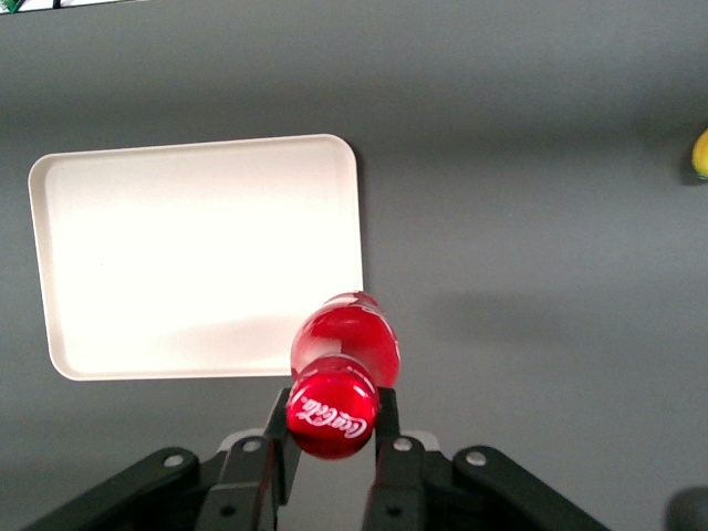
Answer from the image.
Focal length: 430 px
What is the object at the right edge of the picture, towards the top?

It is a rounded yellow object that is only partly in view.

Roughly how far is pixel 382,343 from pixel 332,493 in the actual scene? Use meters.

0.408

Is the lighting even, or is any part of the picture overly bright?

Uneven, with an overly bright area on the left.

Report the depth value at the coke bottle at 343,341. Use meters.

0.172

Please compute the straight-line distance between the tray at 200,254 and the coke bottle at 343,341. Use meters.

0.364

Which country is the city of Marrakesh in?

Marrakesh is in Morocco.

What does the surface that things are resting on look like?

A plain grey surface.

